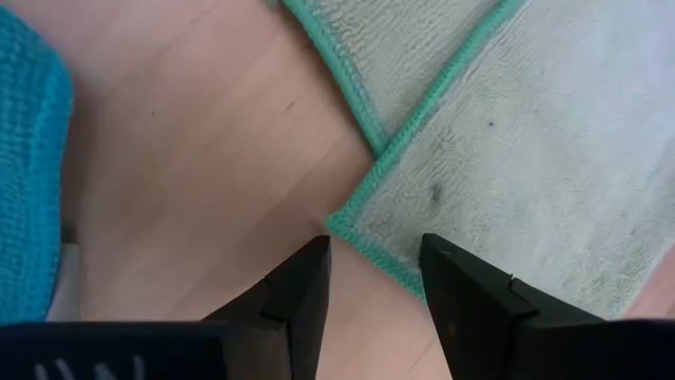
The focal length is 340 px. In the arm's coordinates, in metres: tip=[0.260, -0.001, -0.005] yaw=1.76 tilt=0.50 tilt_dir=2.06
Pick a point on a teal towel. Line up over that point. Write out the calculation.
Teal towel: at (36, 88)
Where the gripper would land: (365, 249)
Offset right in the picture ≈ -0.076 m
Offset up in the picture ≈ 0.048 m
Picture right, in the arm's axes = (cos(yaw), sin(yaw)) = (cos(1.76), sin(1.76)) = (-0.188, 0.982)
Picture up, in the arm's axes = (-sin(yaw), cos(yaw)) = (-0.982, -0.188)
Move = offset right * picture right + offset up * picture up = -0.076 * (-0.188, 0.982) + 0.048 * (-0.982, -0.188) = (-0.033, -0.084) m
New position = tip + move = (0.260, -0.001) + (-0.033, -0.084) = (0.227, -0.085) m
Distance to move = sqrt((-0.033)^2 + (-0.084)^2) = 0.090 m
Already lined up (within 0.02 m)? 0.090 >= 0.02, so no
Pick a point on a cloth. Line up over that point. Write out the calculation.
Cloth: at (528, 173)
Where the gripper would land: (365, 249)
Offset right in the picture ≈ 0.078 m
Offset up in the picture ≈ 0.021 m
Picture right, in the arm's axes = (cos(yaw), sin(yaw)) = (cos(1.76), sin(1.76)) = (-0.188, 0.982)
Picture up, in the arm's axes = (-sin(yaw), cos(yaw)) = (-0.982, -0.188)
Move = offset right * picture right + offset up * picture up = 0.078 * (-0.188, 0.982) + 0.021 * (-0.982, -0.188) = (-0.035, 0.073) m
New position = tip + move = (0.260, -0.001) + (-0.035, 0.073) = (0.225, 0.072) m
Distance to move = sqrt((-0.035)^2 + 0.073^2) = 0.081 m
Already lined up (within 0.02 m)? 0.081 >= 0.02, so no
